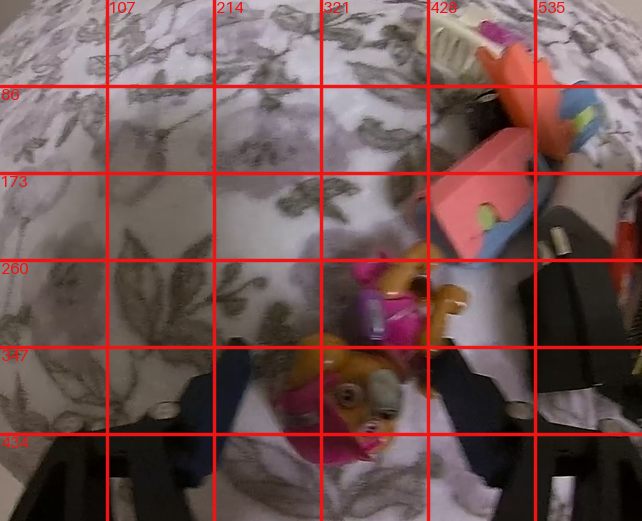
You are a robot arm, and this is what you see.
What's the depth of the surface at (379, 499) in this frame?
10.7 centimeters
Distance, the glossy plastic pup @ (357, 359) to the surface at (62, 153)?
20.8 centimeters
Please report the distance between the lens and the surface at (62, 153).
16.0 centimeters
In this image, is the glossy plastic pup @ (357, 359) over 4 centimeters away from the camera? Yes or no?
yes
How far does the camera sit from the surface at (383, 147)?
15.7 centimeters
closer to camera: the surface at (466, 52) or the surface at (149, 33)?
the surface at (466, 52)
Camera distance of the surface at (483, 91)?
17.2 centimeters
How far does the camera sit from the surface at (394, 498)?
10.7 centimeters
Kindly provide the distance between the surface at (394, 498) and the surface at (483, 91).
21.8 centimeters
